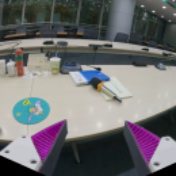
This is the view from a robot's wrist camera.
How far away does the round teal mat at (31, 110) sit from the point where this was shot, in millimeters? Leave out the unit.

588

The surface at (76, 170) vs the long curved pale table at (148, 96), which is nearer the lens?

long curved pale table at (148, 96)

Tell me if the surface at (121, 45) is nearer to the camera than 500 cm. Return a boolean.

true

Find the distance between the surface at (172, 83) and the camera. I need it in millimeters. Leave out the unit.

1129

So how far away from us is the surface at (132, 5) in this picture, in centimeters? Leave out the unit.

350.4

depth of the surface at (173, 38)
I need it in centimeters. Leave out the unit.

720.9

